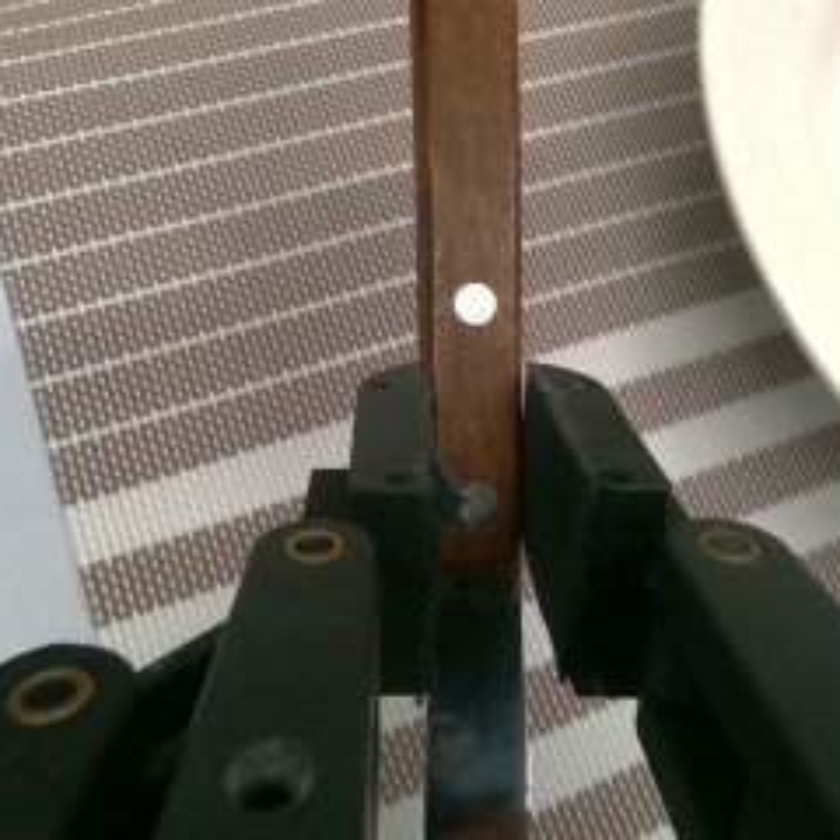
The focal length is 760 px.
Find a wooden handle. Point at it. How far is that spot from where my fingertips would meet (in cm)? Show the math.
Where the fingertips would meet: pixel (467, 433), depth ≈ 11.2 cm
Wooden handle: pixel (467, 197), depth ≈ 9.8 cm
Ahead = object depth − fingertip depth = 9.8 − 11.2 = -1.4 cm
Right of the fingertips ≈ -0.1 cm
Down from the fingertips ≈ -3.1 cm
Straight-line distance = √(ahead² + right² + down²) = √((-1.4)² + (-0.1)² + (-3.1)²) = 3.4 cm
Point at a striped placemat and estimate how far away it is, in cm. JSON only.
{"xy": [190, 124], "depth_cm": 16.7}
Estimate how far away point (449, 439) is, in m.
0.099
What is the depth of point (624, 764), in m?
0.140
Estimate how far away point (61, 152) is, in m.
0.162
